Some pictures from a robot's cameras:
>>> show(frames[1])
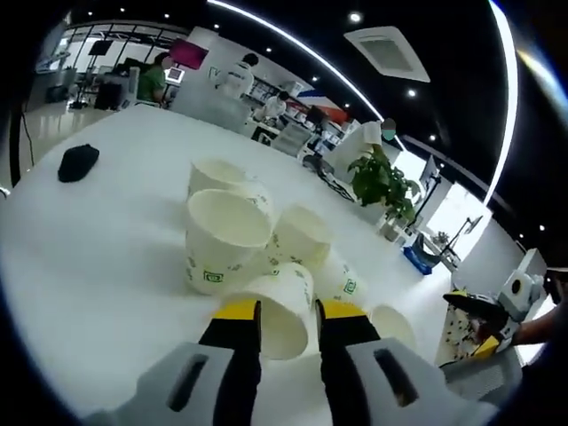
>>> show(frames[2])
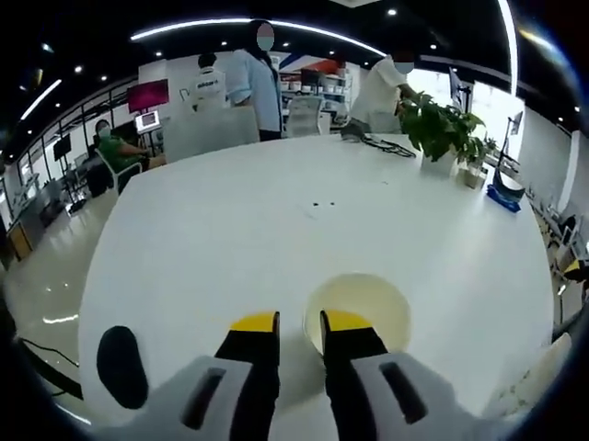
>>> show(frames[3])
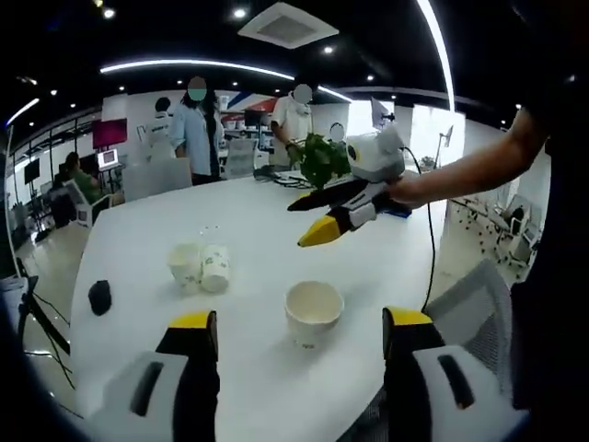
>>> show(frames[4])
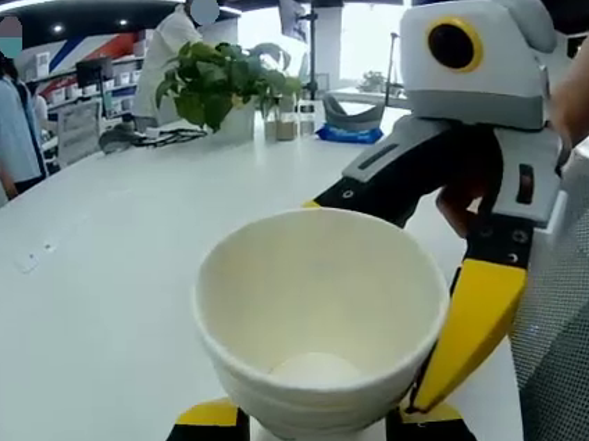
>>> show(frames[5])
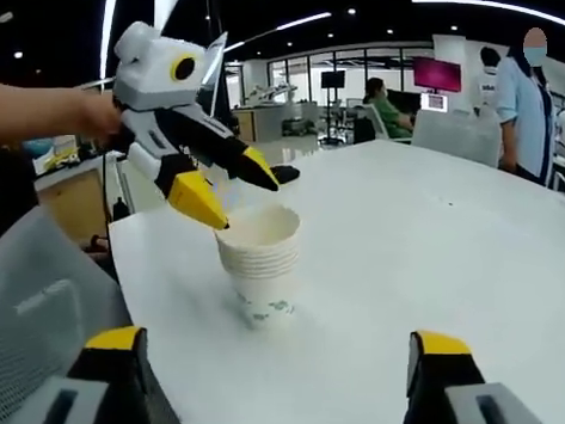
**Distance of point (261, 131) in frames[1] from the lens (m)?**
2.684

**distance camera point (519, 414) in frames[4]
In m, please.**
0.128

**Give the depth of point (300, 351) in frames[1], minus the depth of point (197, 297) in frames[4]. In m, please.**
0.035

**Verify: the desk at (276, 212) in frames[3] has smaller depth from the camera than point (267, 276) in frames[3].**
no

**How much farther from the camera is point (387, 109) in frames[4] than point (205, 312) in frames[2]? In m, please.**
1.460

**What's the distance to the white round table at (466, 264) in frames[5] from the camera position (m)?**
0.297

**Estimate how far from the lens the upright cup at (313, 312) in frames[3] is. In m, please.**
0.244

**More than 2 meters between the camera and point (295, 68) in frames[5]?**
yes

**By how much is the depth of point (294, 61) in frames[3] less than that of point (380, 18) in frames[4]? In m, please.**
1.108

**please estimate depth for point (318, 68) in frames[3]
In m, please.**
3.636

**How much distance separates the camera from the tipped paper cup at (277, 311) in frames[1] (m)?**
0.115

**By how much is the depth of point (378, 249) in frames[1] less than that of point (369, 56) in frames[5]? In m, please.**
3.809

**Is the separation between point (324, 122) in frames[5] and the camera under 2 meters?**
no

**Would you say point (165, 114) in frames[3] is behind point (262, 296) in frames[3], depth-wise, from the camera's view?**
yes

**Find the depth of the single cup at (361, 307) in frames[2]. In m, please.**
0.120

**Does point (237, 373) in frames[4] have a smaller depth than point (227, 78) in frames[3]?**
yes

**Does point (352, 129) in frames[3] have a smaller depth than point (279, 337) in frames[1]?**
no

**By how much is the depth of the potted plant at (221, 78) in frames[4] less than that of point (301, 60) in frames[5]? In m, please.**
4.311

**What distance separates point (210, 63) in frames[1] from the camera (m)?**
3.096

